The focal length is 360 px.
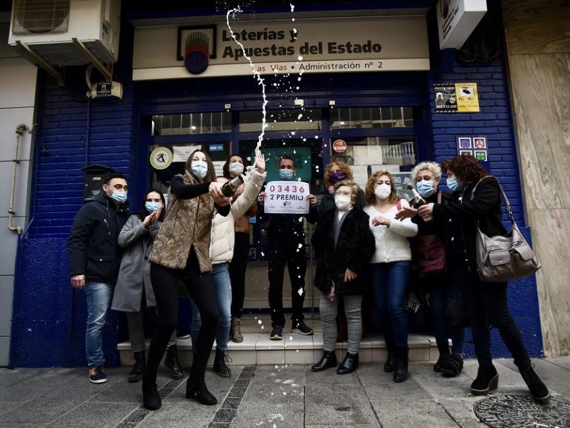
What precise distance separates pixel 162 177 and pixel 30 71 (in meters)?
2.35

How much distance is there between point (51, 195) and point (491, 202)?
17.4 ft

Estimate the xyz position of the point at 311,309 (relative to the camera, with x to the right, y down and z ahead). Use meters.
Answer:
(0.40, 1.44, 5.39)

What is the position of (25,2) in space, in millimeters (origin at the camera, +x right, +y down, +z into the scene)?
(-3360, -2730, 4591)

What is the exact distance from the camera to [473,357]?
4.31m

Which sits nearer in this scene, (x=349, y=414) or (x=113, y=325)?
(x=349, y=414)

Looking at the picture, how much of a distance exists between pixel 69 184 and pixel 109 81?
155cm

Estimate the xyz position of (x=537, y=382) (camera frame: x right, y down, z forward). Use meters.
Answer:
(2.00, 1.33, 2.85)

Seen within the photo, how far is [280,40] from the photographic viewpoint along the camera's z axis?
17.2 feet

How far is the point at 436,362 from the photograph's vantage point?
3880 millimetres

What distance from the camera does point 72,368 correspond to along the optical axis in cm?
442

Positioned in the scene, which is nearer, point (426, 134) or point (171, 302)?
point (171, 302)

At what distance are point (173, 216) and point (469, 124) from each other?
4.10 metres

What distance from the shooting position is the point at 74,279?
12.1ft

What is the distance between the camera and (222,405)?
2.94m

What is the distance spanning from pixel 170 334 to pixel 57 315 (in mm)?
2645

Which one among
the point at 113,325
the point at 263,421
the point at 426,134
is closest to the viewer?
the point at 263,421

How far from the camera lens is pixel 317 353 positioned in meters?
4.01

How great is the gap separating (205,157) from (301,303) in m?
2.39

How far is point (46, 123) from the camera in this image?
5095mm

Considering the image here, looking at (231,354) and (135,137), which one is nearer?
(231,354)

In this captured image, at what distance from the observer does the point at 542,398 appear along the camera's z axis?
2.83 metres

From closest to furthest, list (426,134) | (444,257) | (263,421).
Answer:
(263,421)
(444,257)
(426,134)
